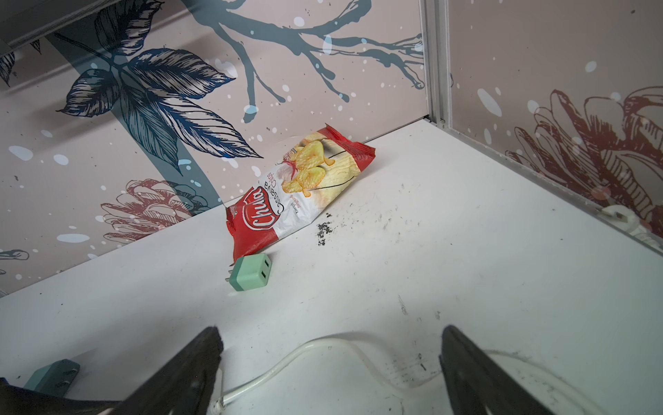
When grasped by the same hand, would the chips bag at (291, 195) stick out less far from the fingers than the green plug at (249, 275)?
no
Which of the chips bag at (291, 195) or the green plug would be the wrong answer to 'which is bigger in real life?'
the green plug
